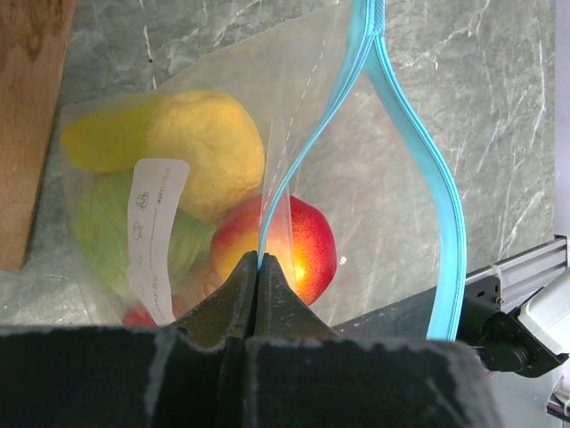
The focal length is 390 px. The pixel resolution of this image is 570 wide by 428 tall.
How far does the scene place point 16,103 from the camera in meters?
0.266

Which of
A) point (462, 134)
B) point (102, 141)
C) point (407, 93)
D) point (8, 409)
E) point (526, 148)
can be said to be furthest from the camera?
point (526, 148)

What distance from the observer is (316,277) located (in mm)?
213

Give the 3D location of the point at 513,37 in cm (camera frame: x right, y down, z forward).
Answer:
(31.6, -24.5, 53.3)

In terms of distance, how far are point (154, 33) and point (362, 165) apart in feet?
0.804

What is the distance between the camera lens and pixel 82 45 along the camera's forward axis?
0.291 m

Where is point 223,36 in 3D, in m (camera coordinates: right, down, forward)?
(-0.055, -0.159, 0.343)

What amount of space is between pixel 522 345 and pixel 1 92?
0.516 metres

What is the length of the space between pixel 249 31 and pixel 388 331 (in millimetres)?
372

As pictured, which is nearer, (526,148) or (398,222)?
(398,222)

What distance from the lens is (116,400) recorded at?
0.098 ft

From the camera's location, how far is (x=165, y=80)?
0.323 m

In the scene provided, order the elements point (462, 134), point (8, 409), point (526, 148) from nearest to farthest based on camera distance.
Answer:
point (8, 409), point (462, 134), point (526, 148)

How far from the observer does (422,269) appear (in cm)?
49.4

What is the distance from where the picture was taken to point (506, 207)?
565 millimetres

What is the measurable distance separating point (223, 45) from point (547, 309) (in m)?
0.388

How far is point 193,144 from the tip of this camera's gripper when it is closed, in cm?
10.0

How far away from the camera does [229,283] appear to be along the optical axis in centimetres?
10.8

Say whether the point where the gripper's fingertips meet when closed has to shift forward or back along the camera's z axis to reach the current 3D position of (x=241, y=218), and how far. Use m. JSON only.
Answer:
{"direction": "forward", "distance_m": 0.040}

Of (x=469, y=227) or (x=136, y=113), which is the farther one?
(x=469, y=227)

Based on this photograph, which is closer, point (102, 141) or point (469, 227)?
point (102, 141)

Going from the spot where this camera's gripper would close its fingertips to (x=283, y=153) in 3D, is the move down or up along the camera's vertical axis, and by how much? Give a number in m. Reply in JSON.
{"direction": "up", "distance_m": 0.044}

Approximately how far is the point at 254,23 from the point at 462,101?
0.296 metres

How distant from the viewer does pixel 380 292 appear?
0.463m

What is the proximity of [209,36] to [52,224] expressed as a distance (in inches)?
8.07

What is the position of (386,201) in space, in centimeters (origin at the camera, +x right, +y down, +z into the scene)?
(12.0, -1.5, 45.3)

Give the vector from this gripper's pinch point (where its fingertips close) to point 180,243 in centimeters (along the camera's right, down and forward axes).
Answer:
(-4.8, -0.2, 5.9)
